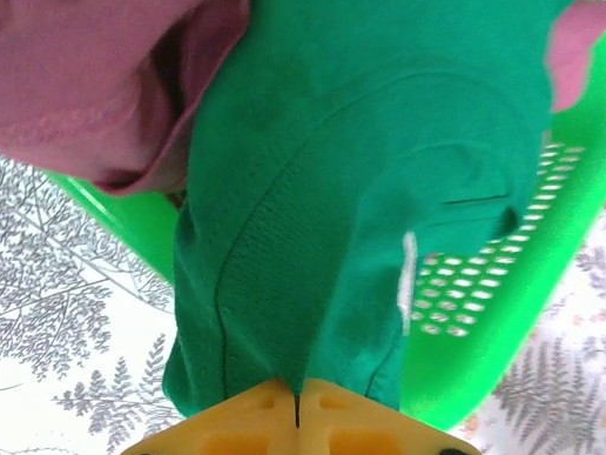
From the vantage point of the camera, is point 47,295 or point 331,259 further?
point 47,295

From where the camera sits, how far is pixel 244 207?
3.68 inches

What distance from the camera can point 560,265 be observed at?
21.3 centimetres

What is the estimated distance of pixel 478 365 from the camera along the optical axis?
192 millimetres

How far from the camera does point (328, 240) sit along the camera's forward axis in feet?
0.310

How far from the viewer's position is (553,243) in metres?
0.217

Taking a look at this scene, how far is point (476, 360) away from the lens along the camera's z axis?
19.2cm

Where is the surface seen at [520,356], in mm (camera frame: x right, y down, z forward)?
(169, 100, 357)

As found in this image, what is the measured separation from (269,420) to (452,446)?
0.028m

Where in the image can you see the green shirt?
(378, 162)

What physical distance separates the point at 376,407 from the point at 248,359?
2.9 centimetres

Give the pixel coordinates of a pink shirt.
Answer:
[60, 55]

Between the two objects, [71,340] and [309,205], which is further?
[71,340]

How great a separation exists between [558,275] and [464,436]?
172 millimetres

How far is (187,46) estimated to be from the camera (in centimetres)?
10.6

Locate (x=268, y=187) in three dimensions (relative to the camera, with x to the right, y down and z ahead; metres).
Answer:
(-0.007, -0.008, 0.094)

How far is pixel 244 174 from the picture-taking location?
0.095m

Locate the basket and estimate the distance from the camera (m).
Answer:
[497,327], 0.199 m

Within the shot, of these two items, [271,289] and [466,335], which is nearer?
[271,289]

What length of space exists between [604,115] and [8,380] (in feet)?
1.040
